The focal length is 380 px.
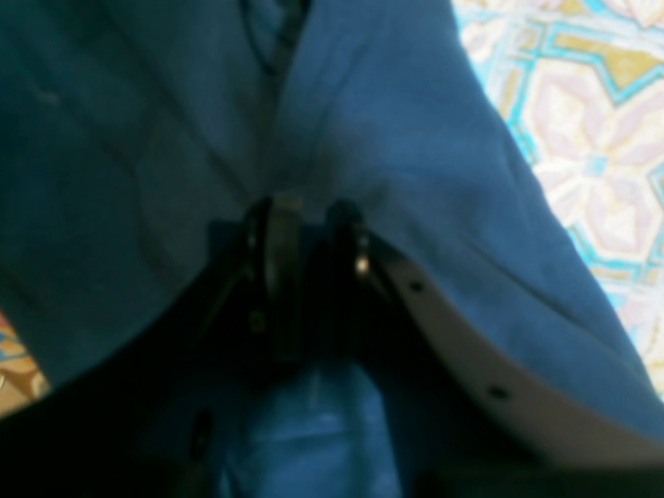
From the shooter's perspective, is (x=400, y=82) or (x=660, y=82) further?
(x=660, y=82)

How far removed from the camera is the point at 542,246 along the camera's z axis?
0.13m

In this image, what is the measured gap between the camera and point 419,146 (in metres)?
0.12

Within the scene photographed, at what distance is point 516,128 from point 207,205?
106 mm

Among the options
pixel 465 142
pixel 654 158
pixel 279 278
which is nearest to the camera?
pixel 279 278

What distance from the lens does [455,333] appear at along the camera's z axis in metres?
0.07

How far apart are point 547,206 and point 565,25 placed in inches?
2.33

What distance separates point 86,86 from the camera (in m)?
0.10

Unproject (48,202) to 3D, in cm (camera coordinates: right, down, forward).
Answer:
(-8.4, -1.4, 10.7)

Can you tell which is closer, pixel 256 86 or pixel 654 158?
pixel 256 86

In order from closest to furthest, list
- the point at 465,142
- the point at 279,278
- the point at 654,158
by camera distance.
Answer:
the point at 279,278 < the point at 465,142 < the point at 654,158

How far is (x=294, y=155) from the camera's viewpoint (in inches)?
4.47

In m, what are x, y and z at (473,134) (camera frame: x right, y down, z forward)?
(0.043, -0.035, 0.118)

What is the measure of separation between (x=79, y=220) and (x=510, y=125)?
0.464 ft

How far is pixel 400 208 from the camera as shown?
11.8 cm

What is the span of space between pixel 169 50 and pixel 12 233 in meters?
0.07

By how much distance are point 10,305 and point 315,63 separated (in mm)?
116

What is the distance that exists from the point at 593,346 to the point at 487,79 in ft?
0.33

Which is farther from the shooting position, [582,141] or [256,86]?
[582,141]

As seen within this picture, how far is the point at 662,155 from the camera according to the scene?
142 mm

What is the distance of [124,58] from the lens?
102 millimetres

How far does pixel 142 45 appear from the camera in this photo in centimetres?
10.2

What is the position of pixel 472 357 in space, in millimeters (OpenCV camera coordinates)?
(23, 18, 64)
